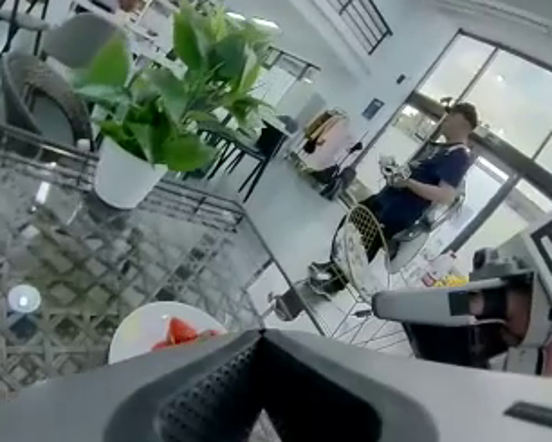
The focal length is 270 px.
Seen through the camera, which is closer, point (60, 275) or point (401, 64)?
point (60, 275)

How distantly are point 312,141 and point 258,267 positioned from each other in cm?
522.5

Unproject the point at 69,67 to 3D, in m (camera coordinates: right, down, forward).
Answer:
(-0.940, -0.691, 0.932)

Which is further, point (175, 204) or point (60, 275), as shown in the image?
point (175, 204)

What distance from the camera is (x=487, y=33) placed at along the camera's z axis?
3792mm

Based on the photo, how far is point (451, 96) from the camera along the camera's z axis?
430.1 centimetres

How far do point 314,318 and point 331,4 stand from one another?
550.2 centimetres

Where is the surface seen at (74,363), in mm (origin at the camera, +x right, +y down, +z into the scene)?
(-177, 133, 196)

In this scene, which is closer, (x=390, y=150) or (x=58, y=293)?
(x=58, y=293)

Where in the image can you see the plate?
(157, 325)

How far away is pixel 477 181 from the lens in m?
3.962

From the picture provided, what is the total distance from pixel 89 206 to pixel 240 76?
27.9cm

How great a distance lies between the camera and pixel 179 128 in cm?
31.2

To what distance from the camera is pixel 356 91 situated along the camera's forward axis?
536.5 centimetres

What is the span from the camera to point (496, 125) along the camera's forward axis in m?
3.736

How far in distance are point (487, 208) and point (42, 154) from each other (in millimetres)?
5125

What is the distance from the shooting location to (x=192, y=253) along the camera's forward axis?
432 mm

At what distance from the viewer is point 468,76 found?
4101mm
